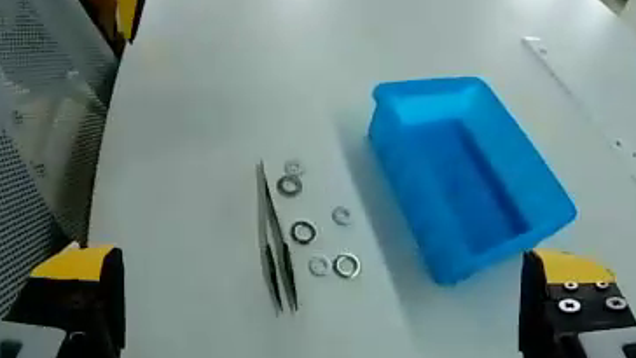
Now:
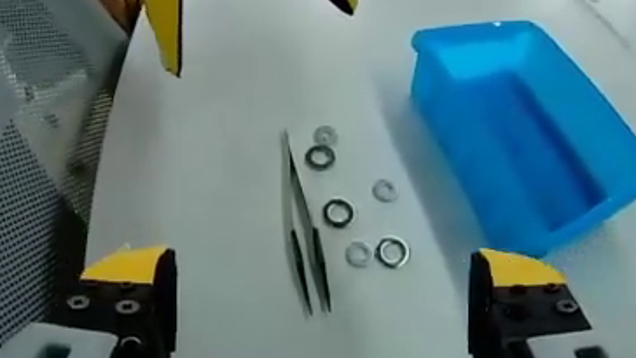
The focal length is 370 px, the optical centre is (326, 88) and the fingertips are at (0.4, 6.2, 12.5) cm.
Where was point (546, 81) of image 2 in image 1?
[486, 129]
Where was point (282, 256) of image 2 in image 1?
[258, 266]
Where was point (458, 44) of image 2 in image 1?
[412, 96]
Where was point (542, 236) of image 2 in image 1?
[468, 259]
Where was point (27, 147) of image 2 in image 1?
[26, 164]
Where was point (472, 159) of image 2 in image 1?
[416, 194]
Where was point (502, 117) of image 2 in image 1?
[445, 159]
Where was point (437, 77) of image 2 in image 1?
[391, 123]
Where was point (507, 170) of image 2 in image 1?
[444, 206]
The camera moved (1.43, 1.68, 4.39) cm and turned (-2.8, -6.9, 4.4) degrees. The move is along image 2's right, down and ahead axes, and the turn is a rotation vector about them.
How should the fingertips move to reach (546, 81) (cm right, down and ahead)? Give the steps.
In image 1: (486, 129)
Lens distortion: too large to triangulate
Depth by eye: about 26.0 cm
Right of the camera: about 17.6 cm
Down from the camera: about -0.6 cm
From the fingertips = (right, down, depth) - fingertips = (17.6, -0.6, 26.0) - (0.4, 6.2, 12.5) = (17.2, -6.8, 13.5) cm
Would closing now pinch that exact spot? no
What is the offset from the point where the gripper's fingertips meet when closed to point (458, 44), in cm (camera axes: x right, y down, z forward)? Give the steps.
In image 1: (412, 96)
Lens distortion: too large to triangulate
Depth by eye: about 25.8 cm
Right of the camera: about 9.7 cm
Down from the camera: about -3.3 cm
From the fingertips = (right, down, depth) - fingertips = (9.7, -3.3, 25.8) - (0.4, 6.2, 12.5) = (9.3, -9.5, 13.3) cm
Would closing now pinch that exact spot? no
